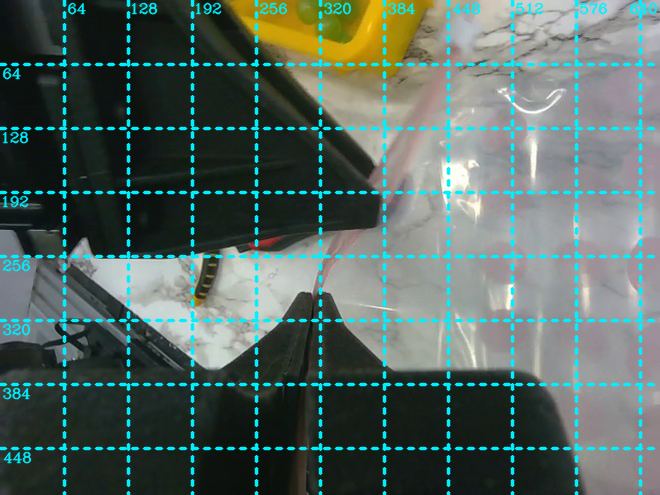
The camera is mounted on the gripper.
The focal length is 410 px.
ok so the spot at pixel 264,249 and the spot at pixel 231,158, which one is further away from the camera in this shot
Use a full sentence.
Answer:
In terms of distance to the camera, between the spot at pixel 264,249 and the spot at pixel 231,158 the larger belongs to the spot at pixel 264,249.
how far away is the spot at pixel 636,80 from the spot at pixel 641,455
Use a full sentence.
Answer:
The spot at pixel 636,80 lies at a distance from the spot at pixel 641,455 of about 19.1 cm.
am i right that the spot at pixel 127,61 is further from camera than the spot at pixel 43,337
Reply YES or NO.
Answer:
NO.
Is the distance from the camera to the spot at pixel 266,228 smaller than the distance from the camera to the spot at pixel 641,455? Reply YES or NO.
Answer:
YES.
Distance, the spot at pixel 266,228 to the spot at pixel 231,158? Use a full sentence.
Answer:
The spot at pixel 266,228 and the spot at pixel 231,158 sit about 2.4 cm from each other.
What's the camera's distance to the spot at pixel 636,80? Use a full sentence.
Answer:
From the viewpoint of this photo, the spot at pixel 636,80 is 21.0 cm away.
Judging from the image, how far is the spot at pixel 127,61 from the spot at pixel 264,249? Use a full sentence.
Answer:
As the crow flies, the spot at pixel 127,61 to the spot at pixel 264,249 is 24.5 cm.
